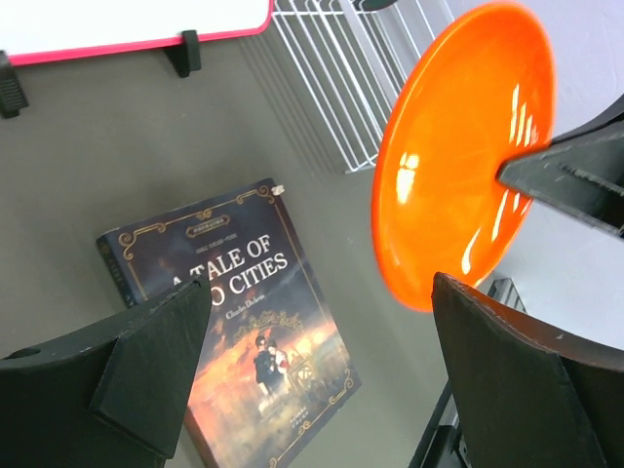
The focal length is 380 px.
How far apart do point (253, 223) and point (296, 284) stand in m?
0.064

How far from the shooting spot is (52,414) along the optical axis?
6.3cm

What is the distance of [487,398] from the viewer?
0.322ft

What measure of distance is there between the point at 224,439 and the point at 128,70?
28.6cm

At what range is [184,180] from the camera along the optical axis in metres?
0.310

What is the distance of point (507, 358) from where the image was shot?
8.8 cm

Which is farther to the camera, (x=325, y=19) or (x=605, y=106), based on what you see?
(x=605, y=106)

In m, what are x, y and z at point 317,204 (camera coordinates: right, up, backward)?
(0.000, 0.033, -0.417)

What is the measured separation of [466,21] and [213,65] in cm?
27.7

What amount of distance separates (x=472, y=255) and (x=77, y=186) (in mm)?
258

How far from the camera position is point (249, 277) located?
0.992 feet

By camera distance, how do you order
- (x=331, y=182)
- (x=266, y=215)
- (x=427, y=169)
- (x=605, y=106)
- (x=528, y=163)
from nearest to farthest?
1. (x=427, y=169)
2. (x=528, y=163)
3. (x=266, y=215)
4. (x=331, y=182)
5. (x=605, y=106)

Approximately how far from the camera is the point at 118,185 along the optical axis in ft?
0.889

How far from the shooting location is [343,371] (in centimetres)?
34.4

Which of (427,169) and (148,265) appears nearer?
(427,169)

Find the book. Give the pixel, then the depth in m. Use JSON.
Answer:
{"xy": [254, 332], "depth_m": 0.294}

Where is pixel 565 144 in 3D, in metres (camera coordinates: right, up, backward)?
(0.149, 0.054, -0.225)

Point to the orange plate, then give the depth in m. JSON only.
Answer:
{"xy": [458, 166], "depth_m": 0.207}

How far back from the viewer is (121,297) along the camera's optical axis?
0.827 feet
